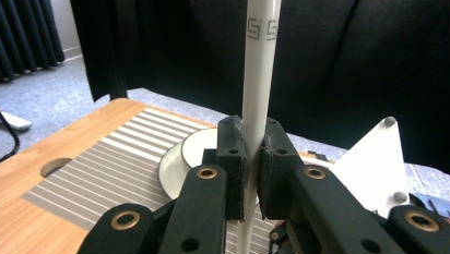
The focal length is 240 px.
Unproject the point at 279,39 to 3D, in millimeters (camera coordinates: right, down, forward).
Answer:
(265, -425, 1138)

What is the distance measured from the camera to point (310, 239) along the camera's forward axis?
0.219ft

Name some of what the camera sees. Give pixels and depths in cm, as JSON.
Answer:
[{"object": "white chopstick", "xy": [259, 79], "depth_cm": 7.7}]

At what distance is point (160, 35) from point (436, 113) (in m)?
1.431

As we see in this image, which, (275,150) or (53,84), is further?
(53,84)

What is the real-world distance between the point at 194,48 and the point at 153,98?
532 millimetres

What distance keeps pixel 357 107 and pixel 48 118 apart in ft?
5.916

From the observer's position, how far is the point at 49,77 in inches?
76.39

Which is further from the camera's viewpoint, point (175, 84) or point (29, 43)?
point (29, 43)

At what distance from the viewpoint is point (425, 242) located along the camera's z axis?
5.0 cm

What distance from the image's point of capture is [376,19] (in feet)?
3.194

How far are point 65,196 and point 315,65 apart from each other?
3.664ft

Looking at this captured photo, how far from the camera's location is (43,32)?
1898 mm

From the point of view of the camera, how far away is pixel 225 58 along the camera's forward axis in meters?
1.272

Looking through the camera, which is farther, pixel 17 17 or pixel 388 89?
pixel 17 17

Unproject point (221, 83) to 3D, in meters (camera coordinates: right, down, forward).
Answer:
(-0.022, -0.249, 1.355)

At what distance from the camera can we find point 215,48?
1264 mm

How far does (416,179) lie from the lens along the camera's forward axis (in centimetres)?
142.7
